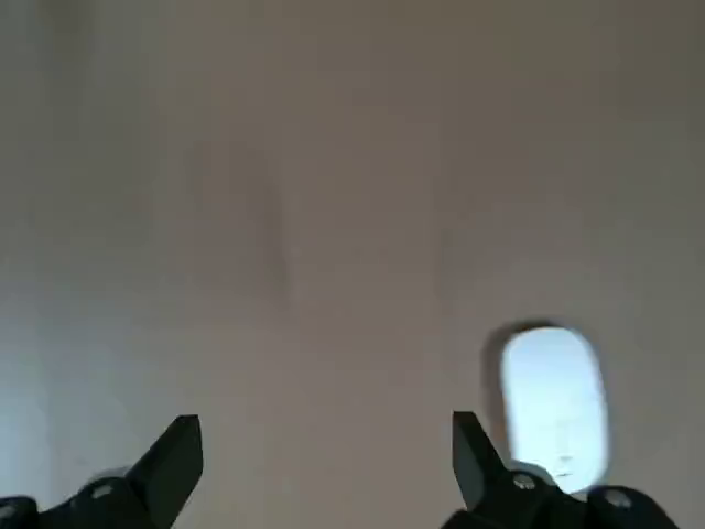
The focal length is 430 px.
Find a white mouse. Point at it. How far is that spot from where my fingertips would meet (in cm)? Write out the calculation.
Where the fingertips would meet: at (330, 415), depth ≈ 15.6 cm
White mouse: at (552, 380), depth ≈ 26.6 cm
Forward = object depth - fingertip depth = 26.6 - 15.6 = 11.0 cm
Right of the fingertips ≈ 13.3 cm
Down from the fingertips ≈ 1.7 cm
Straight-line distance = sqrt(forward^2 + right^2 + down^2) = sqrt(11.0^2 + 13.3^2 + 1.7^2) = 17.3 cm
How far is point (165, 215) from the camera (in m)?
0.273
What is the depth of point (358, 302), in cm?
27.8
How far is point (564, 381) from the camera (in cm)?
26.6
